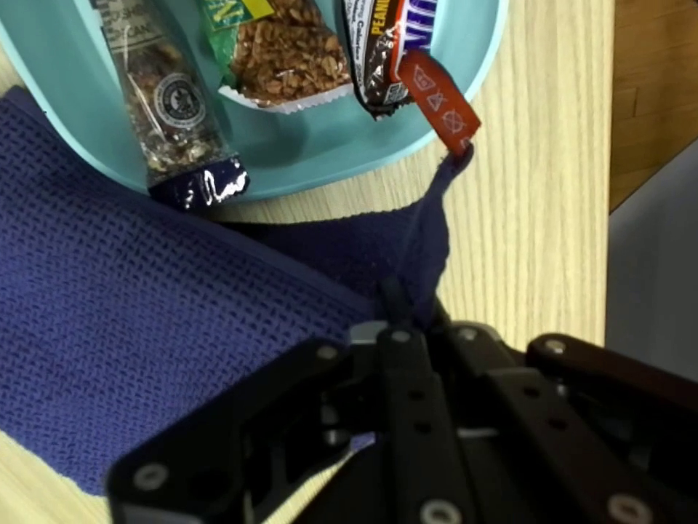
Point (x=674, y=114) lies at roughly 41.8 inches from the camera.
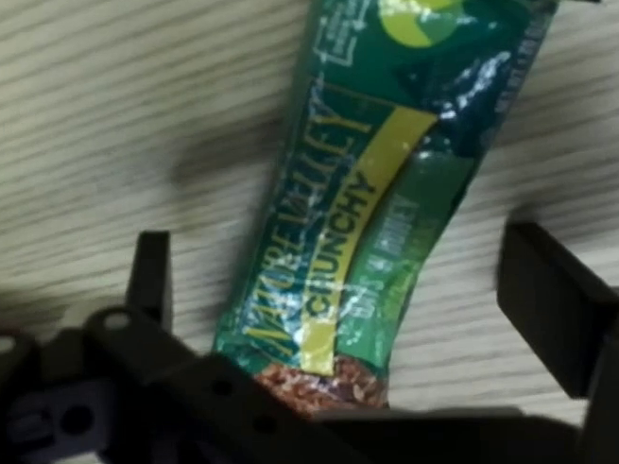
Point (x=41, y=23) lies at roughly 5.8 inches from the camera.
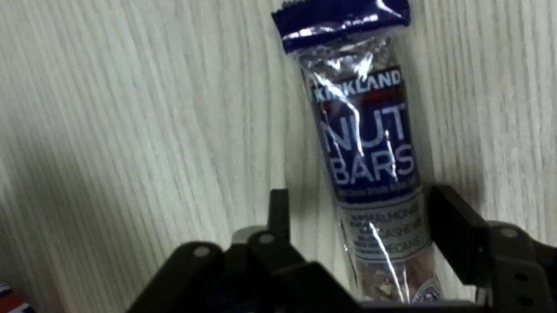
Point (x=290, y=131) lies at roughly 6.7 inches from the camera.
